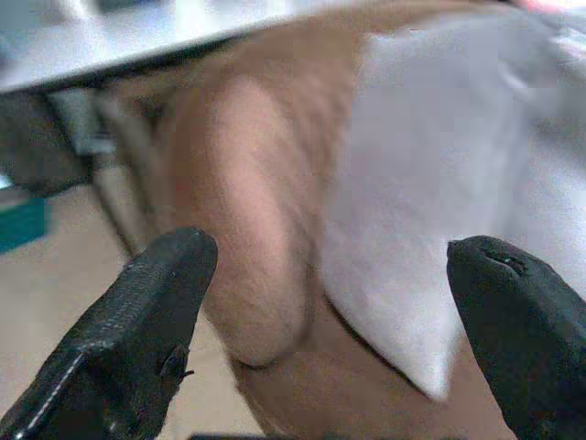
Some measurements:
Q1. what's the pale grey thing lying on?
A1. It's lying on a brown, soft-looking, rounded surface that looks like upholstery.

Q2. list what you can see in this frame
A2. Two black gripper fingers, a large brown soft-looking item, a pale grey cloth-like piece, a white tabletop, a teal object and a light floor.

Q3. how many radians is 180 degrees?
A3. pi, about 3.14 rad

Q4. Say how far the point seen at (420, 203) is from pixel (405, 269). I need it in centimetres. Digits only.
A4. 7.7

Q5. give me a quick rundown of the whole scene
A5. The gripper's two black fingers are open in front of a big brown padded shape with a pale grey fabric-like piece over it. A white tabletop runs along the top left, and part of a teal object shows at the left edge above a light floor. The background is blurry.

